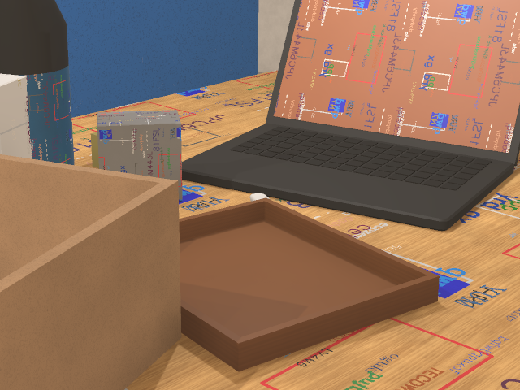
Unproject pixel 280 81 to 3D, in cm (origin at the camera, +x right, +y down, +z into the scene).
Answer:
(2.5, -13.7, 126.7)

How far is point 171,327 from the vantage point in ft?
2.432

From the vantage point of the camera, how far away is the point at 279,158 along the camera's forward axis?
1.129 meters

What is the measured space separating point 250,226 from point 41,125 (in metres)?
0.209

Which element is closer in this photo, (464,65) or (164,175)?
(164,175)

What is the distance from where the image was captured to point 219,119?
132.7 cm

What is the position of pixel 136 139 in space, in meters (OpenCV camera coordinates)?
(-0.118, -0.054, 1.006)

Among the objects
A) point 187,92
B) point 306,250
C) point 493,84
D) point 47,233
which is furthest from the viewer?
point 187,92

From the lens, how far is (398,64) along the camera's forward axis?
120.1 cm

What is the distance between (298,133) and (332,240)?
33.8 cm

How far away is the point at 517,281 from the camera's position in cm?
85.7

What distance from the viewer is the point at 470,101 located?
1.154m

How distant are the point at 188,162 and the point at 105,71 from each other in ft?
1.618

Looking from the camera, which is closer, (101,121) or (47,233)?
(47,233)

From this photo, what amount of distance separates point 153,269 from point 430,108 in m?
0.559

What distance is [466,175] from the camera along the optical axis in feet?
3.527

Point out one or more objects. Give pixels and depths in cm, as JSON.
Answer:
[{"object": "box", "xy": [141, 144], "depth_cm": 100.9}, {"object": "laptop", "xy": [384, 111], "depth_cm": 119.9}]

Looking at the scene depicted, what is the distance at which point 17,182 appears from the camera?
76.4 cm
